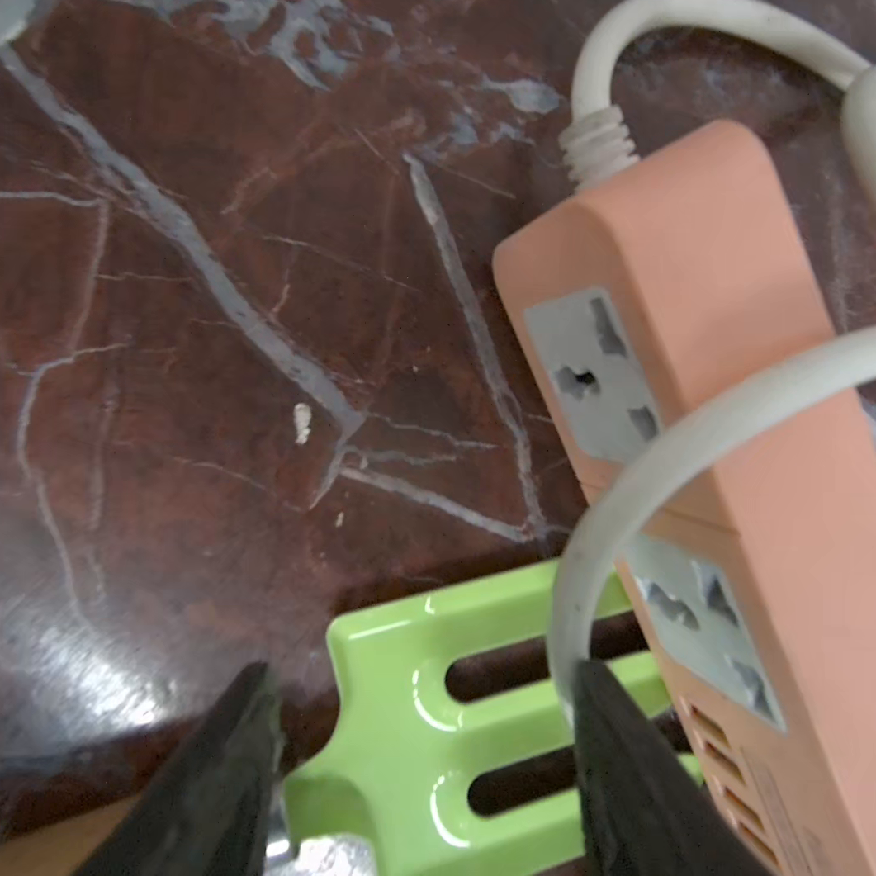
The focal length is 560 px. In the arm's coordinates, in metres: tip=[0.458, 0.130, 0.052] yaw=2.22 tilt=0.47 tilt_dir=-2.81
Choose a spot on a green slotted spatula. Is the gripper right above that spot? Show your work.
Green slotted spatula: at (373, 708)
Spot straight below the gripper: (401, 606)
Error right in the picture ≈ -0.006 m
Error up in the picture ≈ -0.022 m
Picture right, in the arm's axes = (cos(yaw), sin(yaw)) = (cos(2.22), sin(2.22)) = (-0.605, 0.797)
Picture up, in the arm's axes = (-sin(yaw), cos(yaw)) = (-0.797, -0.605)
Move = error right · picture right + error up · picture up = -0.006 · (-0.605, 0.797) + (-0.022) · (-0.797, -0.605) = (0.021, 0.009) m
Goal = tip + move = (0.458, 0.130) + (0.021, 0.009) = (0.479, 0.139) m
Distance to move = √(0.021² + 0.009²) = 0.023 m
Lined up (within 0.02 m)? 0.023 ≥ 0.02, so no
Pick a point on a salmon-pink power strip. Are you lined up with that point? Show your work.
Salmon-pink power strip: at (837, 546)
Spot straight below the gripper: (401, 606)
Error right in the picture ≈ 0.068 m
Error up in the picture ≈ 0.024 m
Picture right, in the arm's axes = (cos(yaw), sin(yaw)) = (cos(2.22), sin(2.22)) = (-0.605, 0.797)
Picture up, in the arm's axes = (-sin(yaw), cos(yaw)) = (-0.797, -0.605)
Move = error right · picture right + error up · picture up = 0.068 · (-0.605, 0.797) + 0.024 · (-0.797, -0.605) = (-0.060, 0.040) m
Goal = tip + move = (0.458, 0.130) + (-0.060, 0.040) = (0.398, 0.170) m
Distance to move = √((-0.060)² + 0.040²) = 0.072 m
Lined up (within 0.02 m)? 0.072 ≥ 0.02, so no
